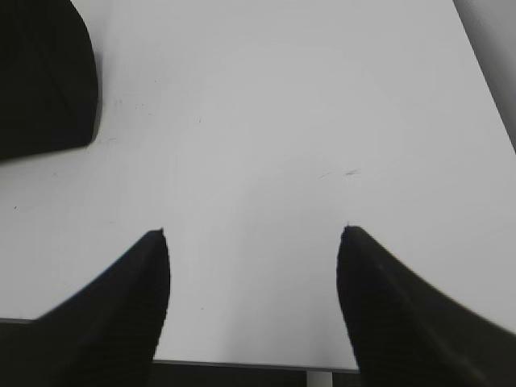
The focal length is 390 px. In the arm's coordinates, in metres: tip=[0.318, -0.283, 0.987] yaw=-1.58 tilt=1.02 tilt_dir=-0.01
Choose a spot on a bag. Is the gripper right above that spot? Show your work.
Bag: pixel (44, 80)
Spot straight below the gripper: (252, 372)
Gap right in the picture: about -0.175 m
Gap up in the picture: about 0.218 m
Picture right, in the arm's axes = (cos(yaw), sin(yaw)) = (cos(-1.58), sin(-1.58)) = (-0.009, -1.000)
Picture up, in the arm's axes = (-sin(yaw), cos(yaw)) = (1.000, -0.009)
Move = gap right * picture right + gap up * picture up = -0.175 * (-0.009, -1.000) + 0.218 * (1.000, -0.009) = (0.220, 0.173) m
Target = tip + move = (0.318, -0.283) + (0.220, 0.173) = (0.538, -0.110) m
Distance to move = sqrt(0.220^2 + 0.173^2) = 0.280 m
Lined up (within 0.02 m)? 0.280 >= 0.02, so no
